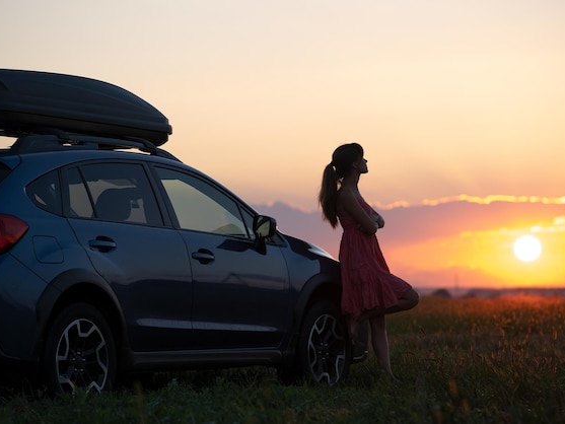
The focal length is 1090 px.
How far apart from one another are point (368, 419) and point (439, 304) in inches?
770

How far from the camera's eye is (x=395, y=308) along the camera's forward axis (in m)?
9.75

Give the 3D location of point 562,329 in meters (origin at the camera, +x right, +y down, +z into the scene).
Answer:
(4.50, 1.88, 17.47)

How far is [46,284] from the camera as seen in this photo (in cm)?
699

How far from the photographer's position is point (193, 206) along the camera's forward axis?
340 inches

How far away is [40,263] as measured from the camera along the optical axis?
6.97m

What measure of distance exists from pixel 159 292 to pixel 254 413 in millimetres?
1835

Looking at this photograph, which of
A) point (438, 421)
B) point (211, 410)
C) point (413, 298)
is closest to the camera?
point (438, 421)

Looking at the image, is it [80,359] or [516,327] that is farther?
[516,327]

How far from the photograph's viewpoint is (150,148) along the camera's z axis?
871 cm

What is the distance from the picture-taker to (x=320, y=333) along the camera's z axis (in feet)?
31.1

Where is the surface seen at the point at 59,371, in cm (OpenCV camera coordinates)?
(-147, 105, 720)

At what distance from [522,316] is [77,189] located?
1297cm

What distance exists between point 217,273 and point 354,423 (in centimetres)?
243

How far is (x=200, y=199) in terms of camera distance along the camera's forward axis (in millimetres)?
8731

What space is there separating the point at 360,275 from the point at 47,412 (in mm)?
3767

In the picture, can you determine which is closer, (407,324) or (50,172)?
(50,172)

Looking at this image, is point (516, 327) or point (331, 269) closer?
point (331, 269)

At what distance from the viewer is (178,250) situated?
8.15m

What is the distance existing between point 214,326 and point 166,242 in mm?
816

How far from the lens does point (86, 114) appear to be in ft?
27.3

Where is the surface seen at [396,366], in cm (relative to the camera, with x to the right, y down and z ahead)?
(105, 143, 1004)

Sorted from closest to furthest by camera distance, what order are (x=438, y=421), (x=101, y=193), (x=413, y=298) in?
(x=438, y=421)
(x=101, y=193)
(x=413, y=298)
